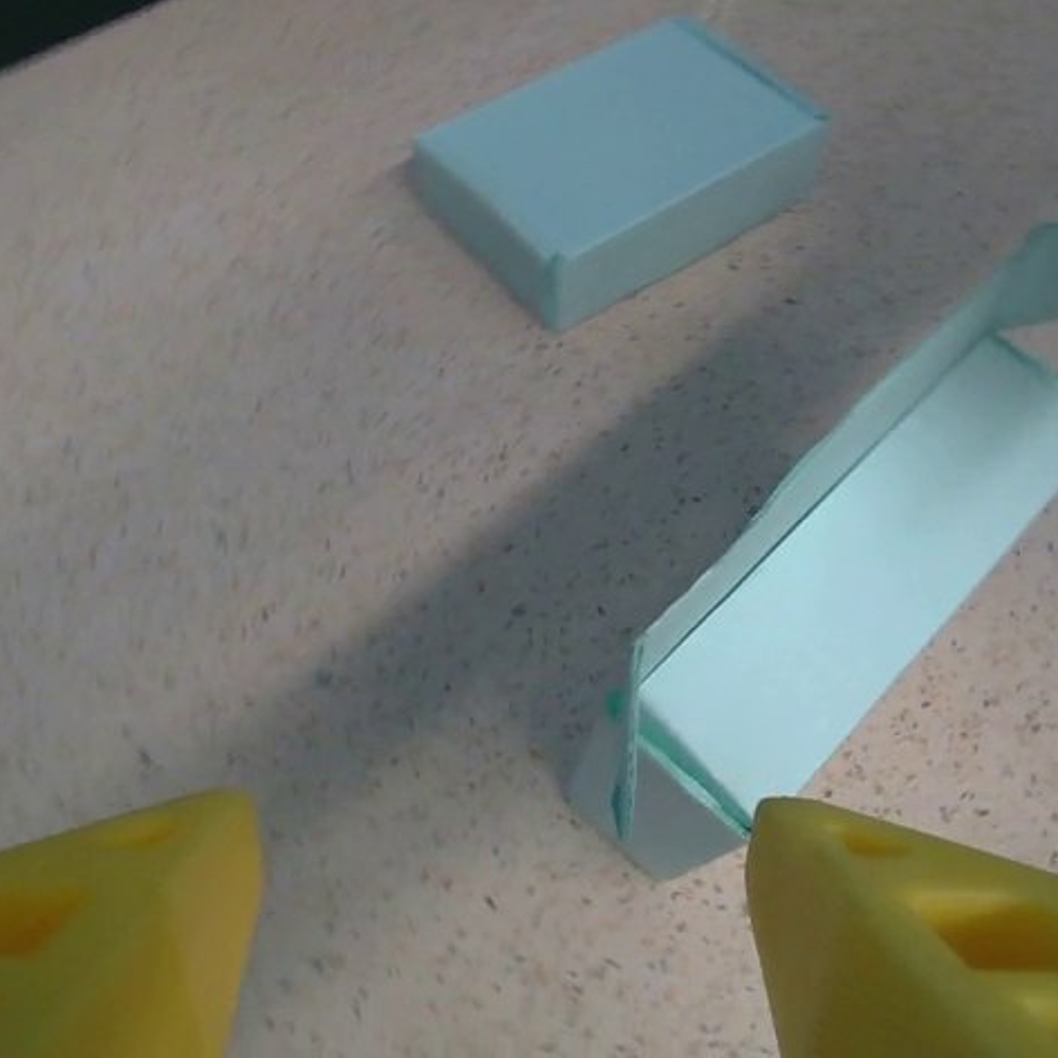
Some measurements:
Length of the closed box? About 162 mm.
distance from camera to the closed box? 369 mm from the camera.
